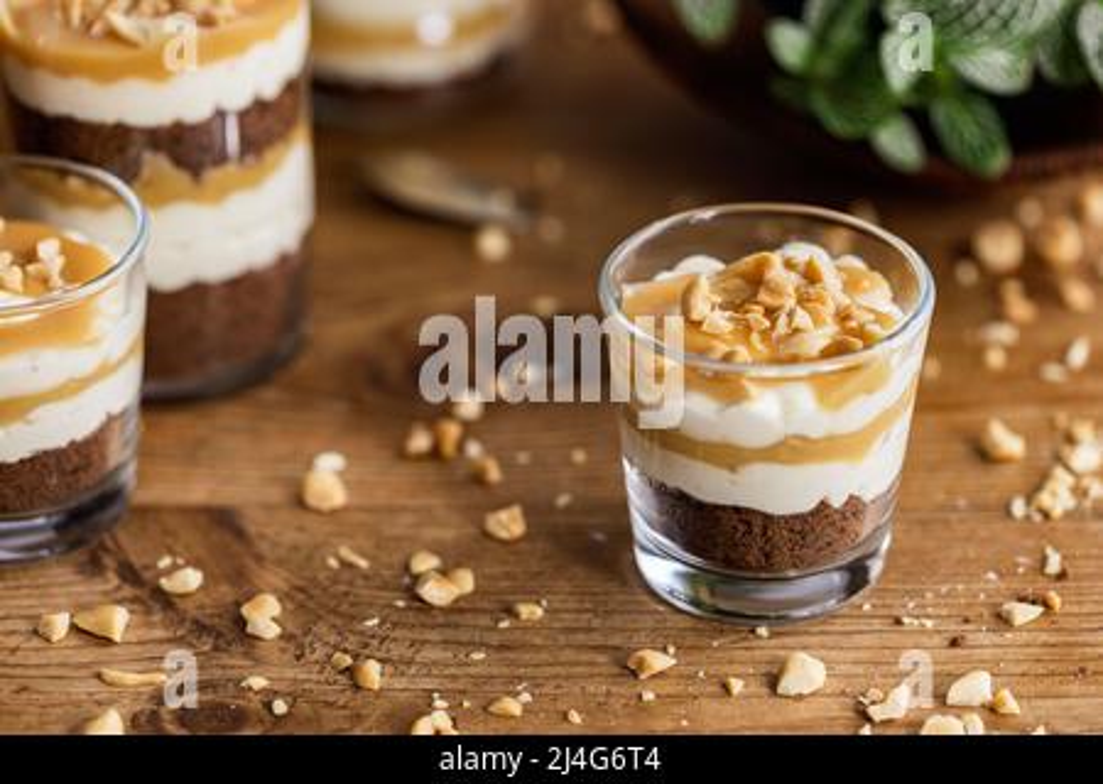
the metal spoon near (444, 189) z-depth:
79 centimetres
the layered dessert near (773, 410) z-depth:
60 centimetres
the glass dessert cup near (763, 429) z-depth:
60 centimetres
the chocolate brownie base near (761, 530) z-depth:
61 centimetres
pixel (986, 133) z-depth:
73 centimetres
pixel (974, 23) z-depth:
69 centimetres
